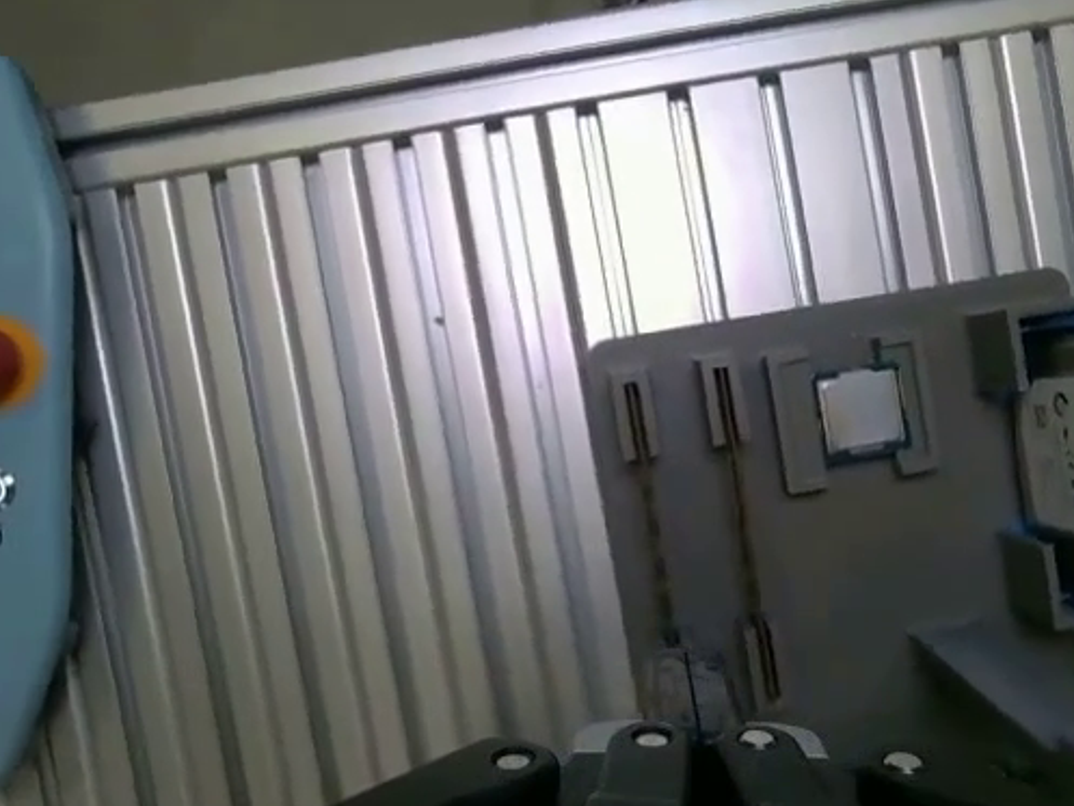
If this image were displayed normally, would the part of the grey holder at pixel <884, 573> show up on the left or right half? -> right
Measuring sideways from the grey holder at pixel <884, 573>, which edge of the frame, right or left, could a ruler reach only in the longest distance? -> left
To group a napkin with the shiny square chip at pixel <865, 409>, which side of the photo, left or right, should it be placed on? -> right
Does dragging the shiny square chip at pixel <865, 409> leftward take it away from the middle of the image? -> no
